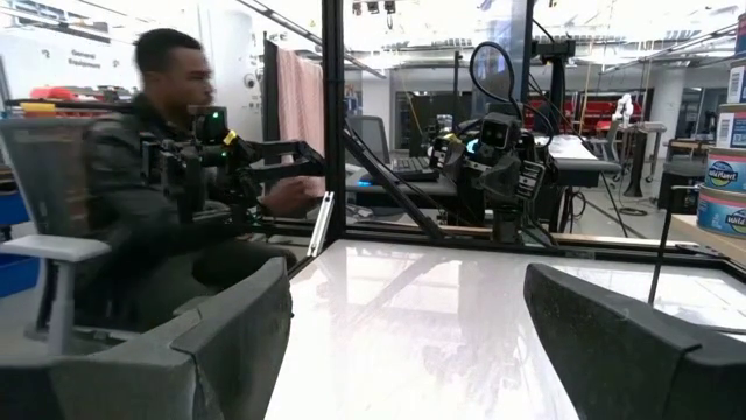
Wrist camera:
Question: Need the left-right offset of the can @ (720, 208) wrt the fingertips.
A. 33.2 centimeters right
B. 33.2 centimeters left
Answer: A

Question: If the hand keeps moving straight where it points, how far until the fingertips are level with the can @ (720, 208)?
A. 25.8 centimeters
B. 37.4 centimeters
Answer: A

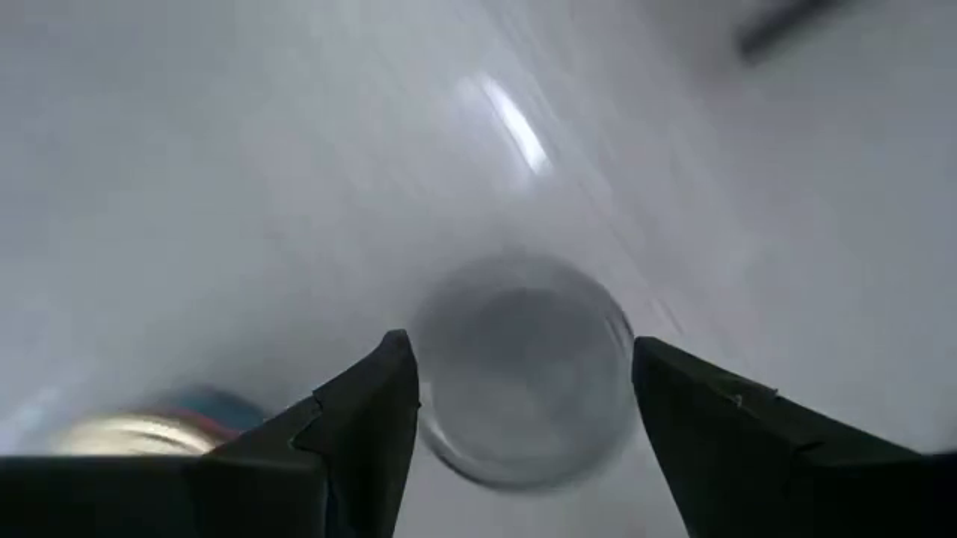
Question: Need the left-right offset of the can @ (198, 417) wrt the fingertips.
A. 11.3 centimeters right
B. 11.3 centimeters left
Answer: B

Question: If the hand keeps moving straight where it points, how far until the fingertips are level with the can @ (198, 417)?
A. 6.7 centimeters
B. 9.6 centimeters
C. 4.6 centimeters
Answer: C

